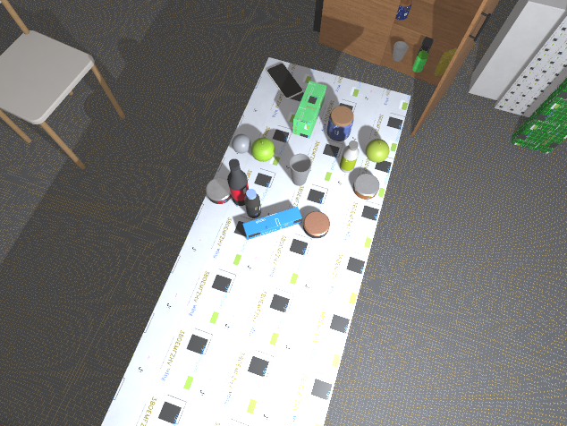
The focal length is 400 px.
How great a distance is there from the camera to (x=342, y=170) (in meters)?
1.384

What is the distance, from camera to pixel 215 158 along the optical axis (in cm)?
227.6

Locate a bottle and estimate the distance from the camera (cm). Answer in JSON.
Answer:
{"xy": [252, 204], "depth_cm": 122.5}

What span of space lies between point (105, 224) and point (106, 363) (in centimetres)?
69.9

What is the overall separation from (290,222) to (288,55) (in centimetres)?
166.2

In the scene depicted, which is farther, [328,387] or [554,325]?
[554,325]

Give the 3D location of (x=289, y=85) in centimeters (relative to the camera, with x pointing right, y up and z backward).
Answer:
(2.2, 48.3, -152.2)

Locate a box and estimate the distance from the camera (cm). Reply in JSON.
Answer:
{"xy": [308, 109], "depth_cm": 138.4}

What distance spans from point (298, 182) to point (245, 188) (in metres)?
0.193

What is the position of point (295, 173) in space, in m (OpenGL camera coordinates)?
(0.039, 0.127, -1.273)

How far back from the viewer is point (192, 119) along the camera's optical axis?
2377 mm

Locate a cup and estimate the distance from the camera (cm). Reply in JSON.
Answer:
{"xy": [300, 166], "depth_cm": 134.3}

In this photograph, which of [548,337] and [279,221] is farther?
[548,337]

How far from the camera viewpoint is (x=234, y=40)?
2.616 m

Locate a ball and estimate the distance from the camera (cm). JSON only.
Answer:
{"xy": [241, 143], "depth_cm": 135.9}

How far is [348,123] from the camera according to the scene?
4.416ft

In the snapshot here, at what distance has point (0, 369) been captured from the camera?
1841 millimetres

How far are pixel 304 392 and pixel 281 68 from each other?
45.07 inches

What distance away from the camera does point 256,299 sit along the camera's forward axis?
4.000ft

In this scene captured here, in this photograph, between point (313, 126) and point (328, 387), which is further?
point (313, 126)

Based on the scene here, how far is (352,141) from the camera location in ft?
4.179
